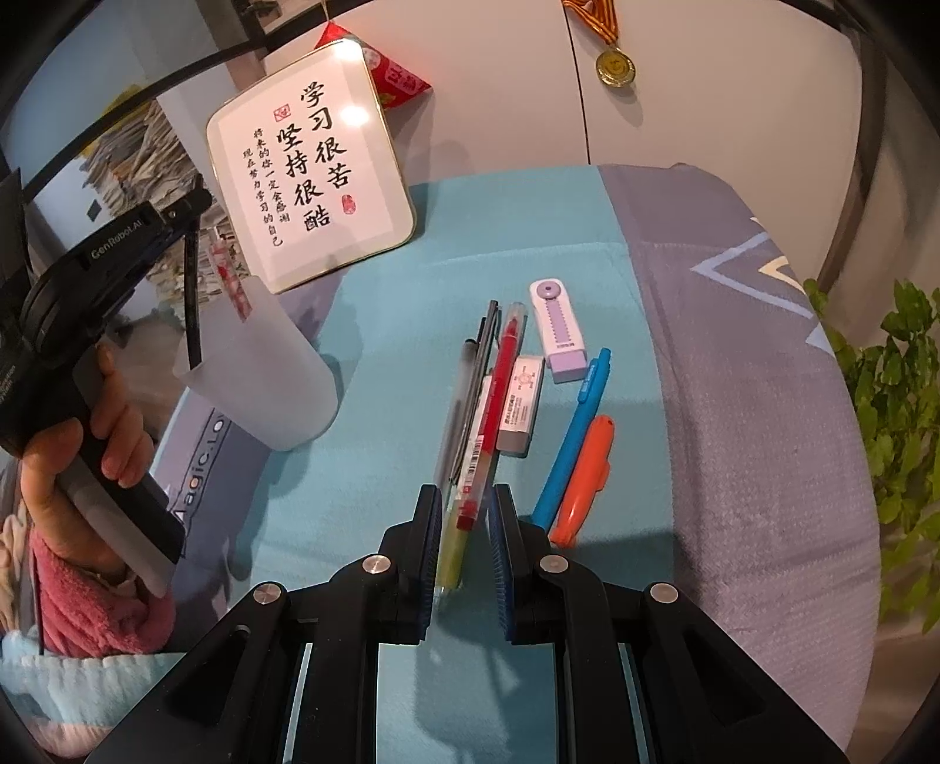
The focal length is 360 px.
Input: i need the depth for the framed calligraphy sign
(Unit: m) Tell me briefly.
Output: Around 0.266 m.
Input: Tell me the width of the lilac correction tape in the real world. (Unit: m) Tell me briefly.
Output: About 0.024 m across.
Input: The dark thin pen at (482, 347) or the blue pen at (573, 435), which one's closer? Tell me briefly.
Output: The blue pen, I think.
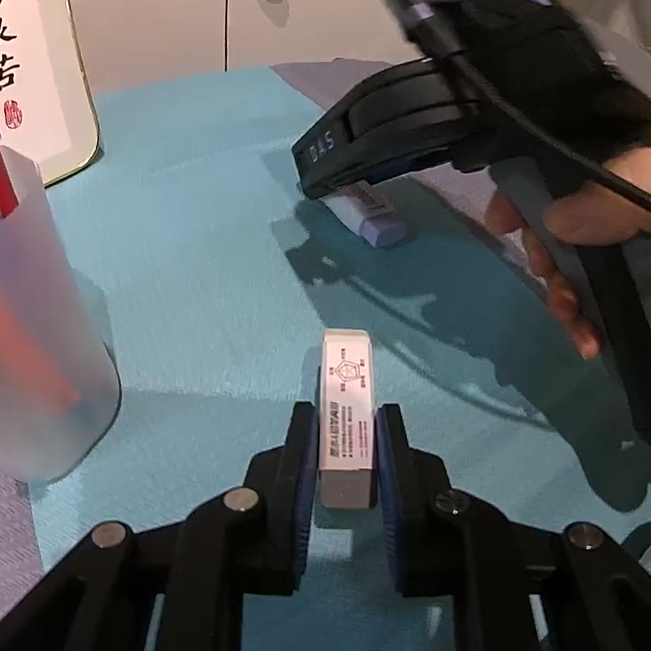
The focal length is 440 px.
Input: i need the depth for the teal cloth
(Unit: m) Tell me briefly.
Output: Around 0.213 m.
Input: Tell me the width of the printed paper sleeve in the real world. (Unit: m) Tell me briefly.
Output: About 0.015 m across.
